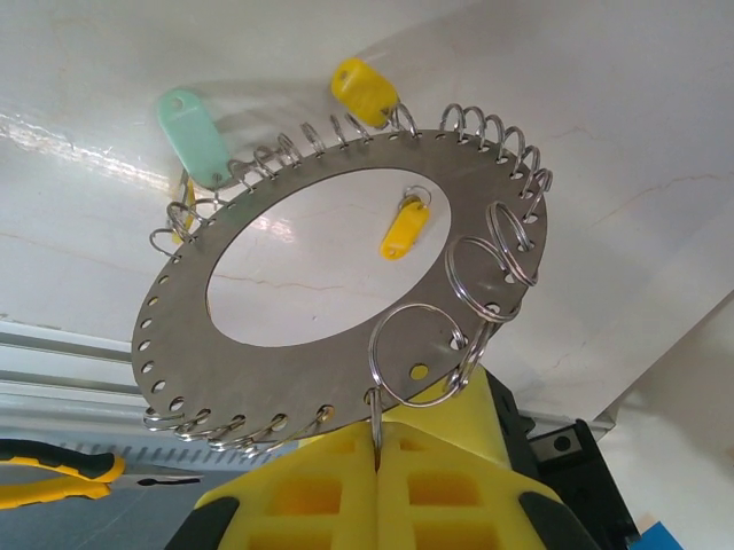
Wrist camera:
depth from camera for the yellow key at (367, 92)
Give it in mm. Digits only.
234
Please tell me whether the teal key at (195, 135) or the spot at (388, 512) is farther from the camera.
teal key at (195, 135)
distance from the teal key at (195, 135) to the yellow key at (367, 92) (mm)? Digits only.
90
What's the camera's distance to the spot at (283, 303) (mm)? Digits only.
313
